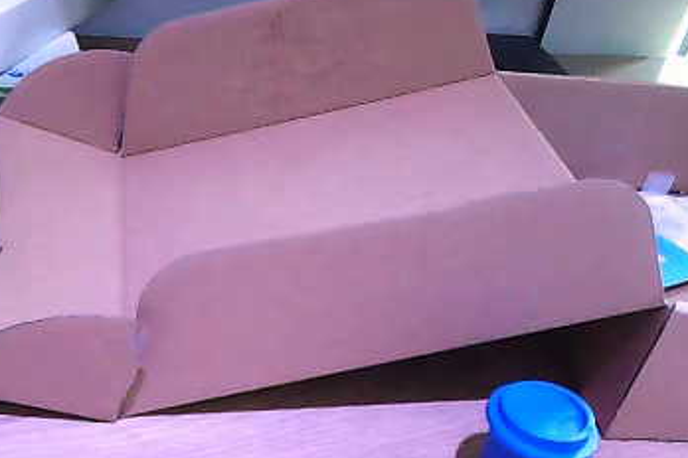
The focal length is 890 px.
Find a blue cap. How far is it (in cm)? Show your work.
Pixel: (536, 445)
Edges: (486, 404), (595, 441)
Apparent size = √((595 − 486)² + (441 − 404)²) = 115 px
Physical size ≈ 3.7 cm
Distance from the camera = focal length × physical size / apparent size = 890 × 3.7 / 115 = 28.6 cm
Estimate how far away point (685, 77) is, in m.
0.678
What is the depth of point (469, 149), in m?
0.413
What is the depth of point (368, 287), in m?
0.297
